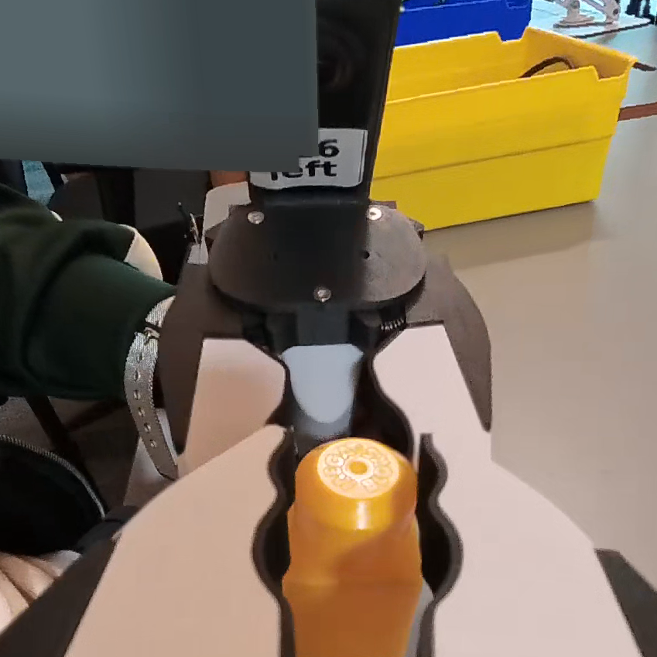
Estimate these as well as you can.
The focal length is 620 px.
> delta depth point <473, 272> vs point <100, 639>?
Options: 0.401 meters | 0.262 meters | 0.612 meters | 0.172 meters
0.401 meters
> Work out how far point <147, 606> is from the camera's viewpoint.
Options: 0.253 meters | 0.078 meters | 0.140 meters
0.078 meters
> Less than 0.07 meters between the lens and point <300, 508>?
Options: No | Yes
No
> Depth to point <166, 266>, please.
Options: 1.109 meters | 2.171 meters
1.109 meters
> Say whether point <515, 294> sits closer to the lens than point <380, 278> does.
Options: No | Yes
No
> How far apart, point to point, are point <100, 639> and point <300, 508>?
Options: 0.060 meters | 0.103 meters
0.060 meters
